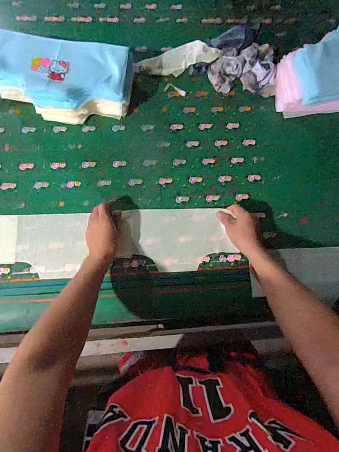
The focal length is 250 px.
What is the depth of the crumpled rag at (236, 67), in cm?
67.9
